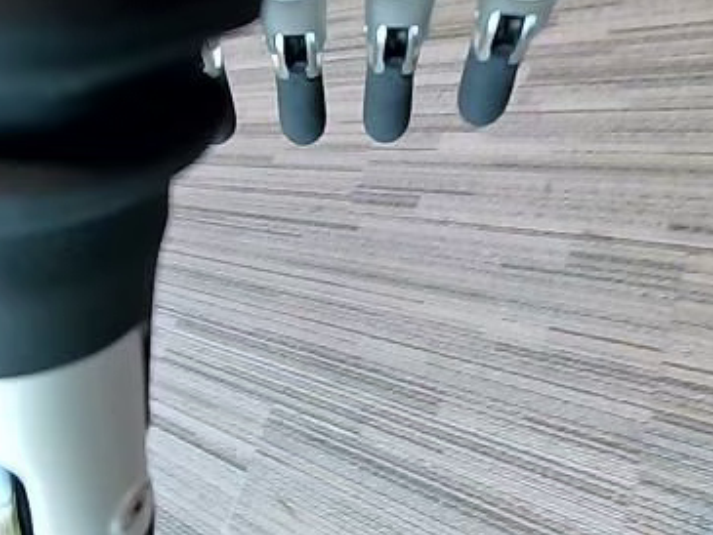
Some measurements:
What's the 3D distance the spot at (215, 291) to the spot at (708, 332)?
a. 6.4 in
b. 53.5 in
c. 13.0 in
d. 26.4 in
d
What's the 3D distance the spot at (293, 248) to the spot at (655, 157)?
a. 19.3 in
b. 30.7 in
a
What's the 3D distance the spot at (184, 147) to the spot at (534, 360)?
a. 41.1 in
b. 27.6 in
b
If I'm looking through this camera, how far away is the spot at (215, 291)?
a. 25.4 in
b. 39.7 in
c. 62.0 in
b
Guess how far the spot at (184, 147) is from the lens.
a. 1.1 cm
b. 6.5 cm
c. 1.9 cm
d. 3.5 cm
b
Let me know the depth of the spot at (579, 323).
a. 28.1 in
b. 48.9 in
a
